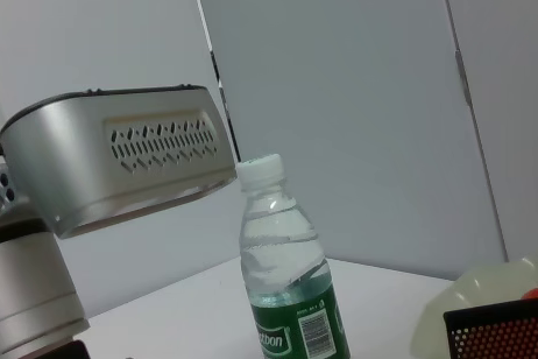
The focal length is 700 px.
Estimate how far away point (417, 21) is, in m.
0.625
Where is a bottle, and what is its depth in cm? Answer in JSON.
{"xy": [292, 289], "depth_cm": 46.9}
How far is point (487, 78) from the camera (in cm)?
57.9
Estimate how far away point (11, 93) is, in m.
0.821
